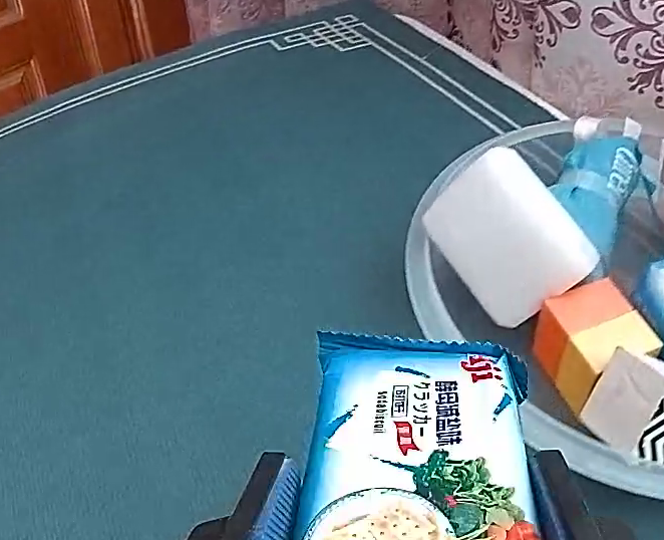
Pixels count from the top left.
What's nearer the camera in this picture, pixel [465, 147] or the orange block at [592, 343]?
orange block at [592, 343]

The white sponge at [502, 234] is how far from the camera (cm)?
22.5

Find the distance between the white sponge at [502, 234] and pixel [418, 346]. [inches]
3.5

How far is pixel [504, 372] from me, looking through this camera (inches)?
5.4

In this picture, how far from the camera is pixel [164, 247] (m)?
0.319

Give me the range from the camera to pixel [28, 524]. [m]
0.209

